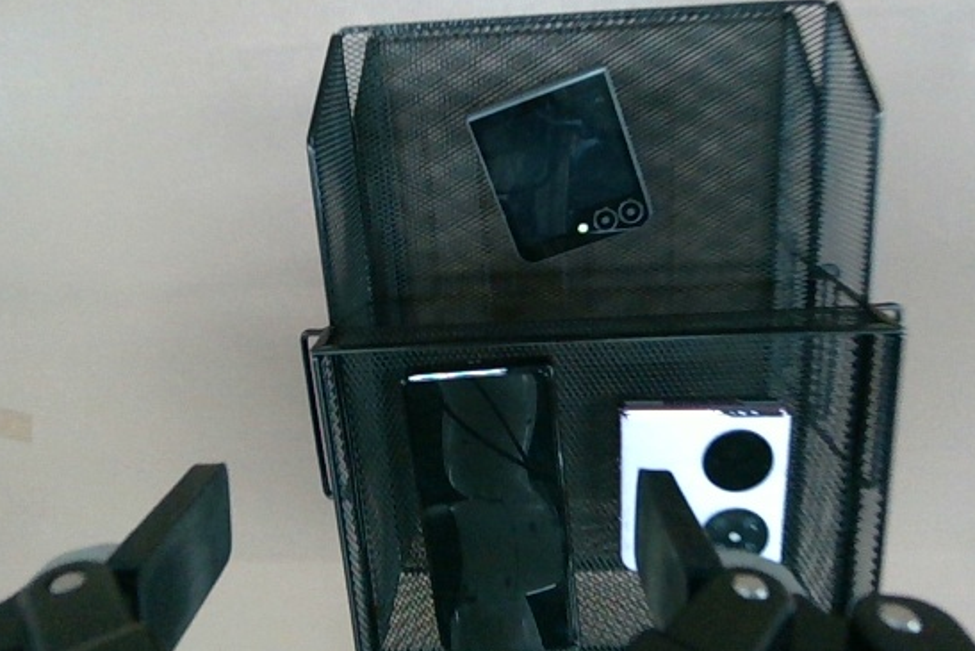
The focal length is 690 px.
Pushing a blind up over this picture from the bottom, which disappears first: the long black phone at (483, 505) or the small black flip phone at (558, 163)? The long black phone
Suppose the lavender flip phone at (706, 475) got nudged directly away from the small black flip phone at (558, 163). Would it move to the left or right in the image? Right
Suppose a hand passes sideways just in front of the lens, blocking the small black flip phone at (558, 163) later than the lavender flip phone at (706, 475). From which side, right or left, did it enter? Right
A scanner reads this picture one horizontal line at a time, beginning with the top line. Which of the lavender flip phone at (706, 475) or the small black flip phone at (558, 163) does it reach first? The small black flip phone
